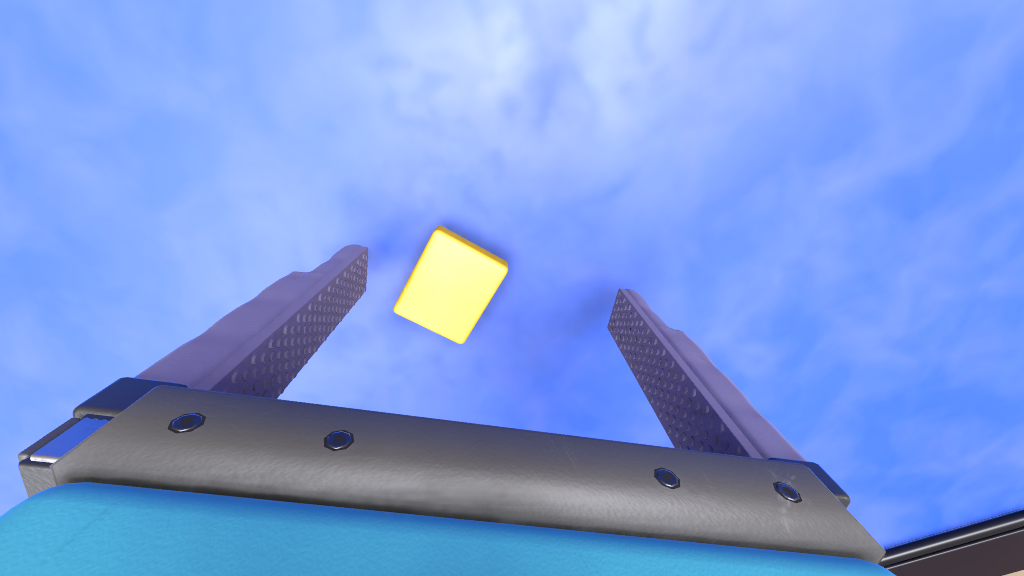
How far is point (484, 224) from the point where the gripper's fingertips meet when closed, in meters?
0.04

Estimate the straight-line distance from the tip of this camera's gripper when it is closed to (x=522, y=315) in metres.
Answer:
0.04

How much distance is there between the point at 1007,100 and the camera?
20.5 cm

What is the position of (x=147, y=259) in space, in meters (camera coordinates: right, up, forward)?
(-0.201, 0.016, 0.220)

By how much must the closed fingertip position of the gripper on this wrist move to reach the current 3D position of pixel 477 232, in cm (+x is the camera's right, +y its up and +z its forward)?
(-1.0, 3.1, 1.3)

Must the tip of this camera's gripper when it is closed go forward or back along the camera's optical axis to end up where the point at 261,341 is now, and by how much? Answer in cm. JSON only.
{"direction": "back", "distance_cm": 10.0}

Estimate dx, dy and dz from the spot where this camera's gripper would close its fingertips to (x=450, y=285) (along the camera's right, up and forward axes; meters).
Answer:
(-0.024, 0.002, 0.009)

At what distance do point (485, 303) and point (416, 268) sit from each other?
0.137ft

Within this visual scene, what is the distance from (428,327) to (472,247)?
5.3 cm

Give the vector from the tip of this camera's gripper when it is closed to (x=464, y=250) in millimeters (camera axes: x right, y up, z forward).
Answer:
(-15, 20, 2)

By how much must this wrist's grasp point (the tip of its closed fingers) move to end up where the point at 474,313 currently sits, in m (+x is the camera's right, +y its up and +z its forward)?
(-0.011, -0.014, 0.015)

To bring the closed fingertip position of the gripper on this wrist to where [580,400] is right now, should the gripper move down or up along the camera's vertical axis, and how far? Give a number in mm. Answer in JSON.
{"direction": "down", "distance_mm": 74}

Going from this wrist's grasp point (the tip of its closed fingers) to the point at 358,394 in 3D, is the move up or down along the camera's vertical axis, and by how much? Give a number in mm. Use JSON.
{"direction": "down", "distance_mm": 68}

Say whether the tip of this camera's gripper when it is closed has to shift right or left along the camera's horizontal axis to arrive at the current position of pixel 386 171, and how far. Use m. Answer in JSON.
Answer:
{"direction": "left", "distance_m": 0.056}

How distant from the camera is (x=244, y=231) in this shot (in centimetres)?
21.6

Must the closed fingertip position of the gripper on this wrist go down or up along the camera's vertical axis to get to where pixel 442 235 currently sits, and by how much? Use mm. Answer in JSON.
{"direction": "up", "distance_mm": 28}

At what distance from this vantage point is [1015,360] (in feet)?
0.87

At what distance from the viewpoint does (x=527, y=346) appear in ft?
0.81

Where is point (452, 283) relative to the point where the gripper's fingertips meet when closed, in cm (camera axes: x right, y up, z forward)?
(-2.3, 0.3, 0.8)

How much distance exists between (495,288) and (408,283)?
0.155ft
